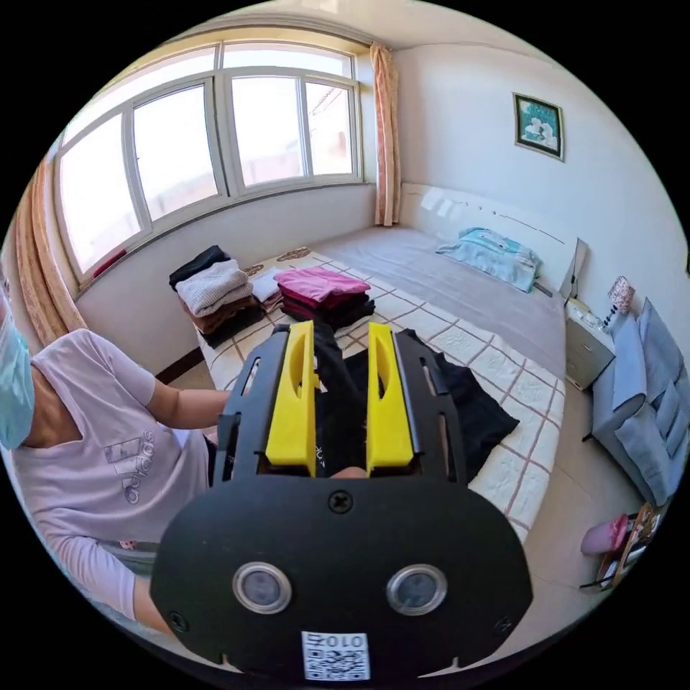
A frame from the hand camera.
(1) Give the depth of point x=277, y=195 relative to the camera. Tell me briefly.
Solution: It's roughly 1.24 m from the lens.
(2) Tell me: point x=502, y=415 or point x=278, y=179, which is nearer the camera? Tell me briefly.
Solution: Point x=502, y=415 is the nearer one.
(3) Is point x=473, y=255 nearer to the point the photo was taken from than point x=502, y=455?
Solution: No.
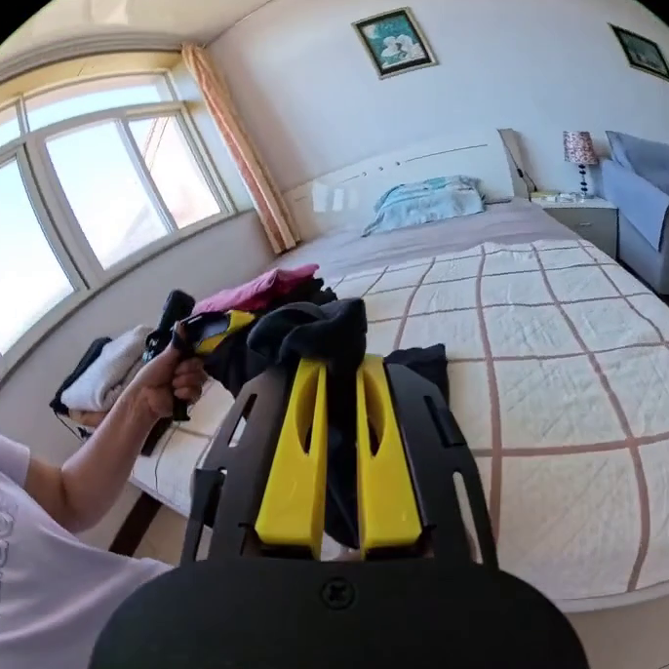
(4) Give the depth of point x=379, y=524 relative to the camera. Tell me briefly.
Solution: It's roughly 0.05 m from the lens.
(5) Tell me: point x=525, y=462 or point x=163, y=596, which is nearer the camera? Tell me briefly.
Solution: Point x=163, y=596 is the nearer one.
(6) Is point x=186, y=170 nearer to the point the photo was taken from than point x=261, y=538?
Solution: No.
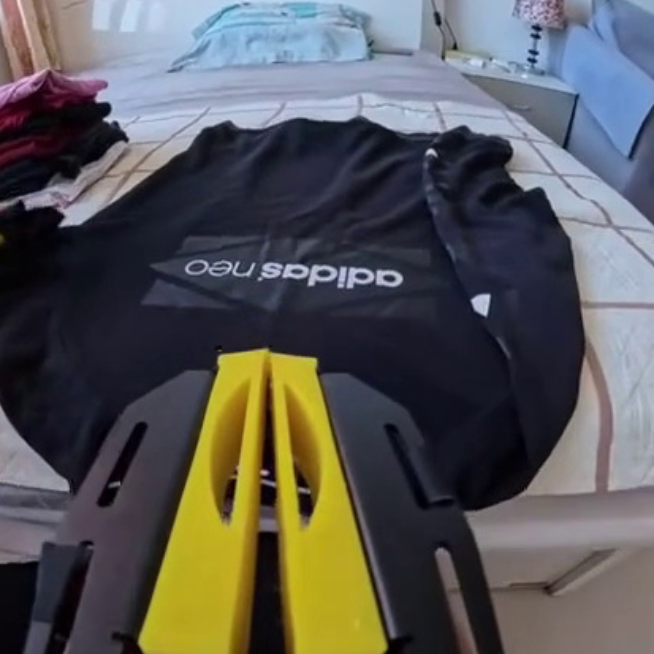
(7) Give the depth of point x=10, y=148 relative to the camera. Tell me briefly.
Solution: It's roughly 0.56 m from the lens.
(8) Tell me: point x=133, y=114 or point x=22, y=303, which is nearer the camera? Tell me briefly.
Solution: Point x=22, y=303 is the nearer one.
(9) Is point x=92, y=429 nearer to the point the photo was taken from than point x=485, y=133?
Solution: Yes.
